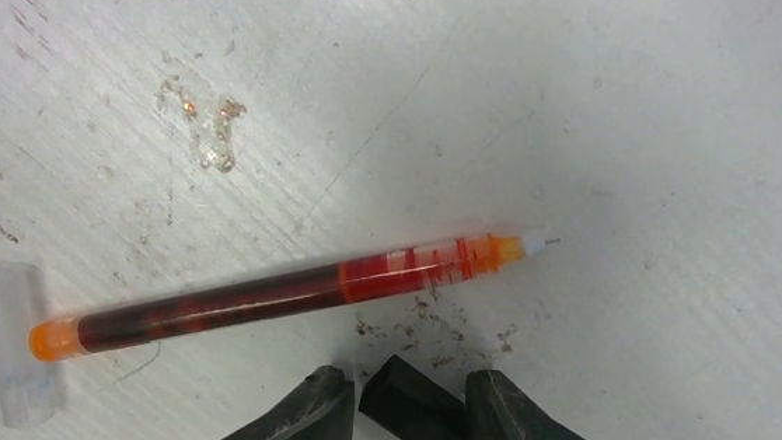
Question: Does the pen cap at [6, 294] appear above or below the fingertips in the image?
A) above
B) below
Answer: A) above

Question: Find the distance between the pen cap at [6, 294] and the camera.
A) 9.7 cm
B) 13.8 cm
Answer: B) 13.8 cm

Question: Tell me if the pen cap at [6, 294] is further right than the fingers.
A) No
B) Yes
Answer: A) No

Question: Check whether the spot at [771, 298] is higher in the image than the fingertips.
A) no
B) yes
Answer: B) yes

